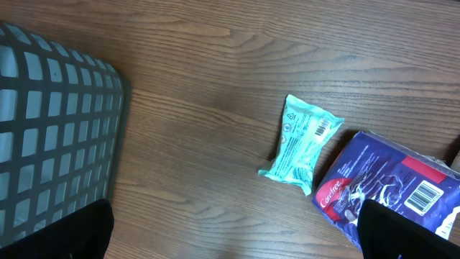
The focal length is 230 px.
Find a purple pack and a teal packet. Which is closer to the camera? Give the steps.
Purple pack: pixel (379, 172), depth ~ 27.0 cm
Teal packet: pixel (310, 125), depth ~ 32.8 cm
Depths: 27.0 < 32.8
Closer to the camera: purple pack
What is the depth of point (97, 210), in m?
0.087
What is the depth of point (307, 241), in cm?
37.4
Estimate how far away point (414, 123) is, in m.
0.327
